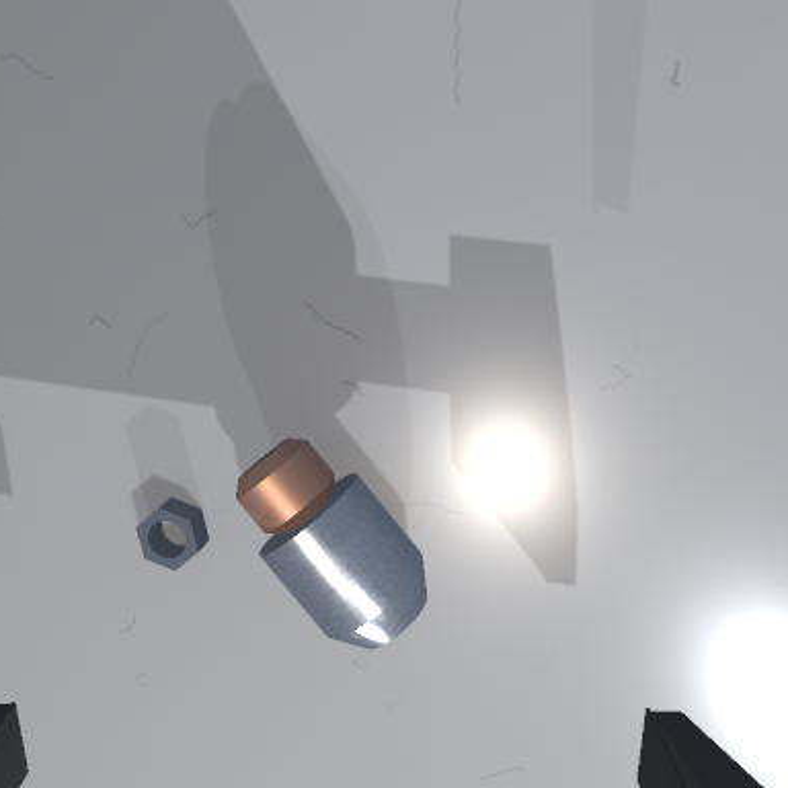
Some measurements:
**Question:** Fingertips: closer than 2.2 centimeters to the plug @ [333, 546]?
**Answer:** No.

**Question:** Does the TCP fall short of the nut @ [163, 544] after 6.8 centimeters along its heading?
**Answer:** No.

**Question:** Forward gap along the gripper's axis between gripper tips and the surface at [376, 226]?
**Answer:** 4.4 centimeters along the approach axis.

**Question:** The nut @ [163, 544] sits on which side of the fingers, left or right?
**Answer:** Going by the photo, left.

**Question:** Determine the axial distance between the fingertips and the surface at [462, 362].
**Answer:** 3.9 centimeters more.

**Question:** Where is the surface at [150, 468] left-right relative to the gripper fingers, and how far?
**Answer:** Looks like 4.2 centimeters to the left.

